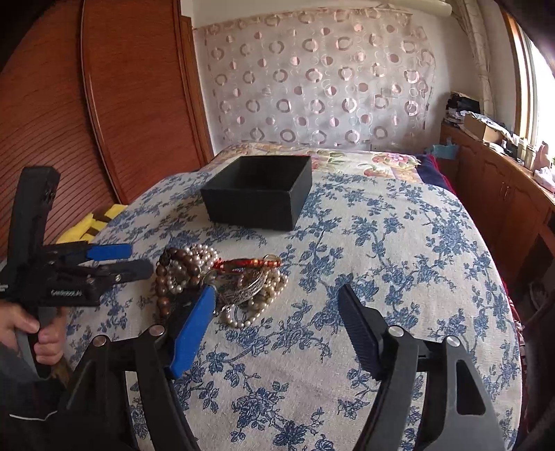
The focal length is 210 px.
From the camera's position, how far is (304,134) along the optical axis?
6.550ft

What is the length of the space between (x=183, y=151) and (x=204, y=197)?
1.147 metres

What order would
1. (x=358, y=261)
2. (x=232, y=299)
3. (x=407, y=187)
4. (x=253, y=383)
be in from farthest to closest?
(x=407, y=187)
(x=358, y=261)
(x=232, y=299)
(x=253, y=383)

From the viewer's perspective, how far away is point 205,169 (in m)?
1.197

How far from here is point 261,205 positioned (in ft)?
0.849

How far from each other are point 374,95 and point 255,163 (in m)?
1.911

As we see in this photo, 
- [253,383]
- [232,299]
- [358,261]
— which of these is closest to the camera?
[253,383]

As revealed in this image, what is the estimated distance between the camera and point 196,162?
52.83 inches

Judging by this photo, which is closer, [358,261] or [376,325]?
[376,325]

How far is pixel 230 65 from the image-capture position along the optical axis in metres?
1.658

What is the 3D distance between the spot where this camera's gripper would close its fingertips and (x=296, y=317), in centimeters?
6.4

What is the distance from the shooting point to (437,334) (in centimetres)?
13.5

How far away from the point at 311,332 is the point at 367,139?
2.145 metres

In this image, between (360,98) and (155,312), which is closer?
(155,312)

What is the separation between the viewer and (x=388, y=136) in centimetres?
172.2

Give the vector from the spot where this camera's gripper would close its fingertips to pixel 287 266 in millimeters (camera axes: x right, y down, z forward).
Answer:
(10, -2, 98)

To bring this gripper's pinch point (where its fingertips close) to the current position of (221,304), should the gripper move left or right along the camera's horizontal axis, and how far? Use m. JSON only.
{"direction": "left", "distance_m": 0.049}

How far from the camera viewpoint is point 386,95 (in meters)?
1.485

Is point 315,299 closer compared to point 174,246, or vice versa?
point 315,299

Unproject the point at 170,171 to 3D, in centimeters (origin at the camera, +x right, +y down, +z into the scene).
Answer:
(-62.7, -37.0, 112.1)

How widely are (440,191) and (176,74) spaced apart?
57.01 inches

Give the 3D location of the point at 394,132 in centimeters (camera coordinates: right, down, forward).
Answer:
(114.7, -98.8, 166.3)

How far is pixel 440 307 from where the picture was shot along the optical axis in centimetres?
15.5

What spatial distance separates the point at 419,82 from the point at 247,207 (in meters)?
2.165

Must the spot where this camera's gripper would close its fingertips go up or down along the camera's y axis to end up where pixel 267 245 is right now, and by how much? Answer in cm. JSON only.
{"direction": "up", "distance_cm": 2.3}

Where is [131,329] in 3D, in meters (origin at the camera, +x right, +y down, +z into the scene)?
(-0.156, 0.102, 0.174)

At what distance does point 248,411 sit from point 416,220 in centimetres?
30.4
